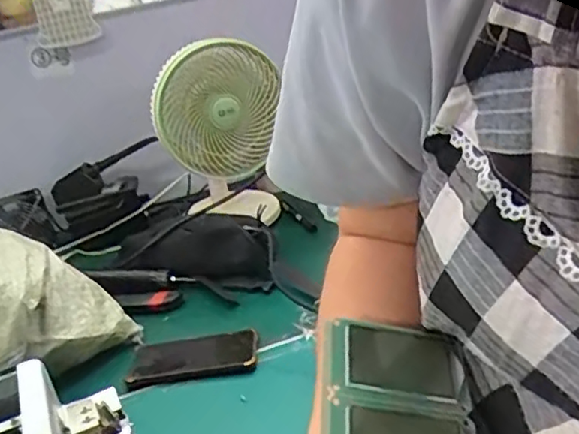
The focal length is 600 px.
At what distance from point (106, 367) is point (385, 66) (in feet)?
2.09

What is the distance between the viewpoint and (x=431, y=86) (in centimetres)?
26.4

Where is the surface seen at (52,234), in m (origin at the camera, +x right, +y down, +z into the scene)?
(-0.465, 0.035, 1.162)

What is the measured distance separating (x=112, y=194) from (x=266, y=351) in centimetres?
52.8

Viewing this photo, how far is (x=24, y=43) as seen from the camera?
1142 millimetres

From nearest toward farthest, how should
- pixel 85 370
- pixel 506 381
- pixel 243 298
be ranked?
1. pixel 506 381
2. pixel 85 370
3. pixel 243 298

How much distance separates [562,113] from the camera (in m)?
0.22

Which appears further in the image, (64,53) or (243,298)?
(64,53)

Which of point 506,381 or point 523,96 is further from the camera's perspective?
point 506,381

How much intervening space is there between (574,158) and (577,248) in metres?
0.03

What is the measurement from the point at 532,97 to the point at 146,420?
58.6 cm

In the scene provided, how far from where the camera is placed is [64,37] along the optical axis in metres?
1.07

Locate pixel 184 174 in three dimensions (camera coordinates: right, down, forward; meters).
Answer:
(-0.206, -0.083, 1.166)

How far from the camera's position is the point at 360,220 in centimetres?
41.7

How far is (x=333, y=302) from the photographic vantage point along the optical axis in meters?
0.40

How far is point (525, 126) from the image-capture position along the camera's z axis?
0.23 m

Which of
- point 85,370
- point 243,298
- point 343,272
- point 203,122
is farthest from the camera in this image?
point 203,122

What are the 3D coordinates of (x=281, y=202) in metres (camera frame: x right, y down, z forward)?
(-0.015, -0.028, 1.143)

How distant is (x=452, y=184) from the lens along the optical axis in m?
0.28

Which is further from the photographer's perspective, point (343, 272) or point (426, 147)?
point (343, 272)

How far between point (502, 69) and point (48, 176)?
4.439 ft

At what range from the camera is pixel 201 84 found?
1.00 meters

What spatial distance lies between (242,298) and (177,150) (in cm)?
26.3
